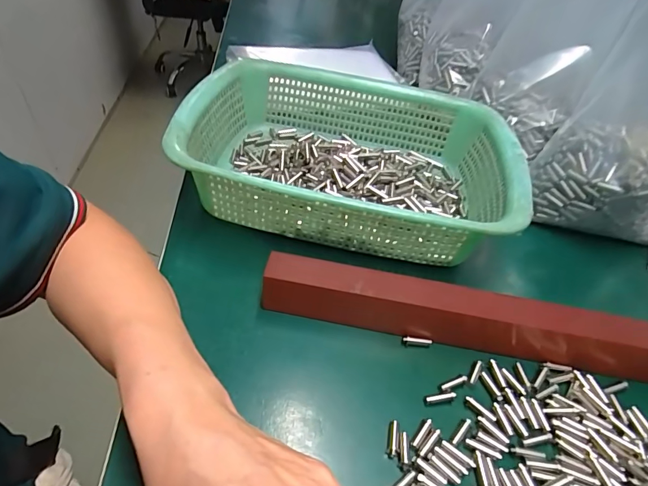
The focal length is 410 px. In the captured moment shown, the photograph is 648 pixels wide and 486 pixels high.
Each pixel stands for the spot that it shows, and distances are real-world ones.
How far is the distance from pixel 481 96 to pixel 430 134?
64 millimetres

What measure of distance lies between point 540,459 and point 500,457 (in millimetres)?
25

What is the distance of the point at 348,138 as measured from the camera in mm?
481

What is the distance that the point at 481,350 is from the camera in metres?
0.302

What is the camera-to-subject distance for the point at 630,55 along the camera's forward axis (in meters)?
0.379

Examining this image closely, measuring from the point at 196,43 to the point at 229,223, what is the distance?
2.089 meters

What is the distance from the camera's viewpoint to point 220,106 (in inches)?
15.91

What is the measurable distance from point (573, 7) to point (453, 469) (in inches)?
16.56

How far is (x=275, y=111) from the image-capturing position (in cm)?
47.4

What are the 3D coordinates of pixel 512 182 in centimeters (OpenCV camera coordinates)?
(15.3, -4.9, 33.9)

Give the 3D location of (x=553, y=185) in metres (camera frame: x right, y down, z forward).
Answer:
(0.221, -0.055, 0.405)

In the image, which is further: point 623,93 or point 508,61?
point 508,61

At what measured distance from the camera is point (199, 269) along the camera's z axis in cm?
32.5

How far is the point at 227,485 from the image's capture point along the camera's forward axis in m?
0.157

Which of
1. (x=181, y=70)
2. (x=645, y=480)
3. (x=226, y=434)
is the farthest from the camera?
(x=181, y=70)

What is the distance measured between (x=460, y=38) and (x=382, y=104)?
0.205 meters

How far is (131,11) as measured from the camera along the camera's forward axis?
1.891 meters

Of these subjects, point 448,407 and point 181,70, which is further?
point 181,70

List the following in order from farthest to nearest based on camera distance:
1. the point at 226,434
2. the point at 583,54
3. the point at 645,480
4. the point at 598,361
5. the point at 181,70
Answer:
the point at 181,70 > the point at 583,54 > the point at 598,361 > the point at 645,480 > the point at 226,434

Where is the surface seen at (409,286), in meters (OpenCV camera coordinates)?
(0.060, 0.031, 0.289)

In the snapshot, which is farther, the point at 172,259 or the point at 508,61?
the point at 508,61

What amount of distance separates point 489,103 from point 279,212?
0.902ft

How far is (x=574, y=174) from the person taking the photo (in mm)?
387
